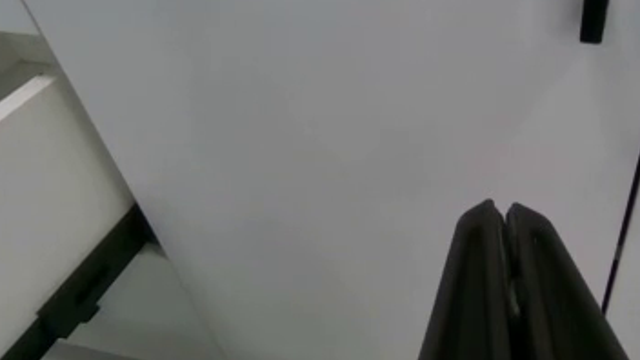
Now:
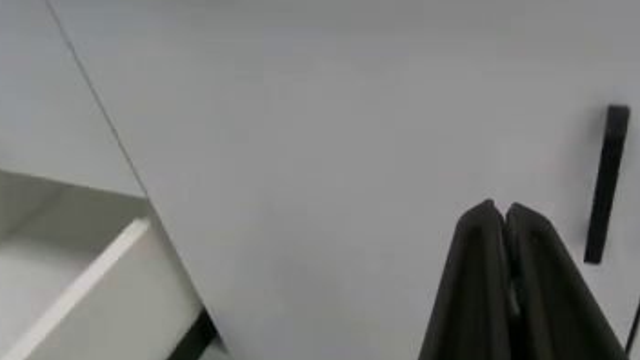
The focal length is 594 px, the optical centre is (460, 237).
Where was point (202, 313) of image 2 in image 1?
[133, 208]
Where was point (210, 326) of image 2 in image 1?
[143, 225]
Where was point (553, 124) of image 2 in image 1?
out of view
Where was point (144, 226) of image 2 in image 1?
[46, 82]
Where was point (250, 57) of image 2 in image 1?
out of view
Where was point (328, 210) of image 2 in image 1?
[256, 16]
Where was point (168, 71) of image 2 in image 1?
out of view
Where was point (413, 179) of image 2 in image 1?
out of view
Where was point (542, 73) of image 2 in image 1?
out of view
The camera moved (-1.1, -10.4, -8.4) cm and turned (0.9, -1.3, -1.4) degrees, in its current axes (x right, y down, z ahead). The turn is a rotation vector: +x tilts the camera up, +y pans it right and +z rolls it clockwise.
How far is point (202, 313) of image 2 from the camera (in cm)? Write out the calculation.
In image 1: (133, 208)
Lens distortion: small
Without the rotation = (133, 208) rotated by (-0.9, 1.3, 1.4) degrees = (151, 210)
Disparity in y = 210 - 313 = -103 px
Pixels from centre = 210 - 237 = -27 px
Depth = (focal length * move down - pixels from centre * move ahead) / disparity = (594 * (-10.4) - (-27) * (-8.4)) / (-103) = (-6177.6 - 226.8) / (-103) = -6404.4 / (-103) = 62.2 cm
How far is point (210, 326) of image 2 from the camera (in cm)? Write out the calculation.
In image 1: (143, 225)
Lens distortion: small
Without the rotation = (143, 225) rotated by (-0.9, 1.3, 1.4) degrees = (160, 227)
Disparity in y = 227 - 326 = -99 px
Pixels from centre = 227 - 237 = -10 px
Depth = (focal length * move down - pixels from centre * move ahead) / disparity = (594 * (-10.4) - (-10) * (-8.4)) / (-99) = (-6177.6 - 84) / (-99) = -6261.6 / (-99) = 63.2 cm
